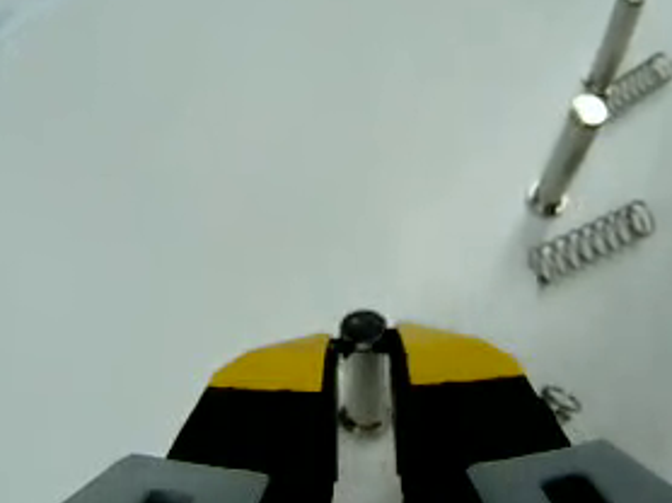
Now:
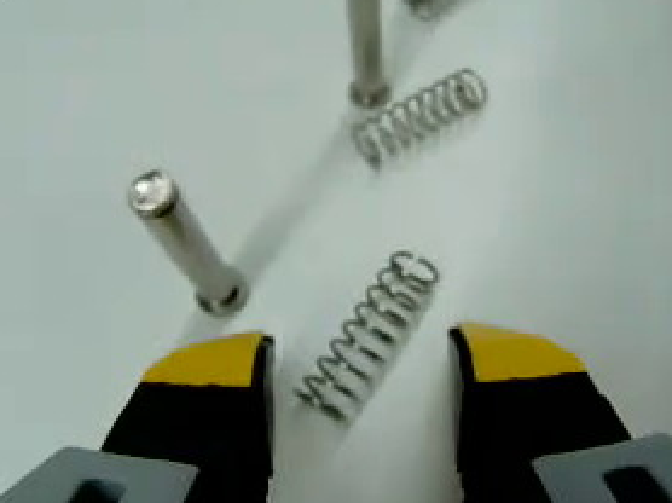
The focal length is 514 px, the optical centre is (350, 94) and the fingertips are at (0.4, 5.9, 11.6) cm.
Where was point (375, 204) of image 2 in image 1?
[536, 322]
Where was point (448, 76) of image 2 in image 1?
[622, 205]
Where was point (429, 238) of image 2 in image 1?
[565, 352]
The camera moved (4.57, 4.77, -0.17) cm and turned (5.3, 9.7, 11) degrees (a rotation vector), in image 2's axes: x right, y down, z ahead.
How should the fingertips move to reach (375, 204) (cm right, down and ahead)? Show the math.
Match in image 1: (536, 322)
Lens distortion: too large to triangulate
Depth by eye ≈ 16.6 cm
Right of the camera = (x - centre x) * depth / focal length = (375 - 350) * 16.6 / 514 = 0.8 cm
Down from the camera = (y - centre y) * depth / focal length = (204 - 94) * 16.6 / 514 = 3.6 cm
Offset = (right, down, depth) - fingertips = (0.8, 3.6, 16.6) - (0.4, 5.9, 11.6) = (0.4, -2.3, 5.0) cm
Between the fingers? no
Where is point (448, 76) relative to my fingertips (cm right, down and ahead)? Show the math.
Match in image 1: (622, 205)
Lens distortion: large, but it has little effect on this depth
With the camera's turn undone = (622, 205) rotated by (-5.3, -9.7, -11) degrees = (542, 202)
Disparity in y = 202 - 76 = 126 px
Pixels from centre = 202 - 94 = 108 px
Depth = (focal length * move down - pixels from centre * move ahead) / disparity = (514 * 4.77 - 108 * (-0.17)) / 126 = (2451.78 - (-18.36)) / 126 = 2470.14 / 126 = 19.6 cm
Right of the camera = (x - centre x) * depth / focal length = (448 - 350) * 19.6 / 514 = 3.7 cm
Down from the camera = (y - centre y) * depth / focal length = (76 - 94) * 19.6 / 514 = -0.7 cm
Offset = (right, down, depth) - fingertips = (3.7, -0.7, 19.6) - (0.4, 5.9, 11.6) = (3.3, -6.6, 8.0) cm
Between the fingers? no
